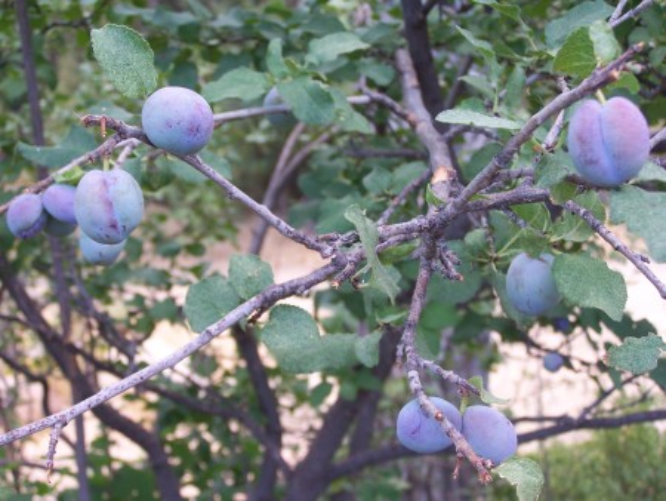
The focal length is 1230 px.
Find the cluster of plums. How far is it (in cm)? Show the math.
Pixel: (114, 187)
Edge pixels: (19, 237), (207, 104)
Apparent size = √((207 − 19)² + (237 − 104)²) = 230 px
Physical size ≈ 10.5 cm
Depth = focal length × physical size / apparent size = 1230 × 10.5 / 230 = 56.2 cm
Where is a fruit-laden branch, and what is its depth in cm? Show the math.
Pixel: (419, 362)
Edge pixels: (425, 237), (481, 480)
Apparent size = √((481 − 425)² + (480 − 237)²) = 249 px
Physical size ≈ 10.9 cm
Depth = focal length × physical size / apparent size = 1230 × 10.9 / 249 = 53.8 cm
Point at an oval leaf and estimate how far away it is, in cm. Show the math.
Pixel: (477, 119)
Edge pixels: (438, 114), (520, 126)
Apparent size = √((520 − 438)² + (126 − 114)²) = 83 px
Physical size ≈ 3.5 cm
Depth = focal length × physical size / apparent size = 1230 × 3.5 / 83 = 51.9 cm
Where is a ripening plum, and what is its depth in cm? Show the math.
Pixel: (609, 141)
Edge pixels: (609, 100), (609, 187)
Apparent size = 187 − 100 = 87 px
Physical size ≈ 3.4 cm
Depth = focal length × physical size / apparent size = 1230 × 3.4 / 87 = 48.1 cm
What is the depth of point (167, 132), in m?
0.533
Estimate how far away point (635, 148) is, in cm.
48.1
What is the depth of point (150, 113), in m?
0.539
